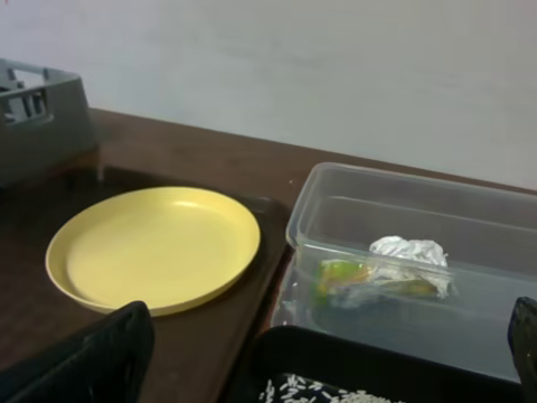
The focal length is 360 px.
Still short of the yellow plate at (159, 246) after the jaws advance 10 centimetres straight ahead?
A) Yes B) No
A)
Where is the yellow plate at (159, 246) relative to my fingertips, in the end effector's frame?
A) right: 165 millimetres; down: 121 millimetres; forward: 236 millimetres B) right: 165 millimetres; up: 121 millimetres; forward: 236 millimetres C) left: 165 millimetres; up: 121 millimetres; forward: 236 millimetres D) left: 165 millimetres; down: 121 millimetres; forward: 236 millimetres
D)
